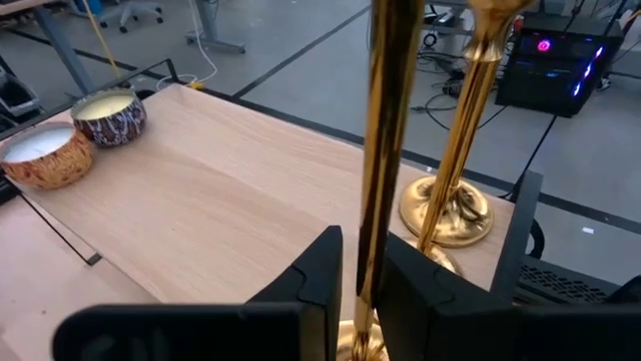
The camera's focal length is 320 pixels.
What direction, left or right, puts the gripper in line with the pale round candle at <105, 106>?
left

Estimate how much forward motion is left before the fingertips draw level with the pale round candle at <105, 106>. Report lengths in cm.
22

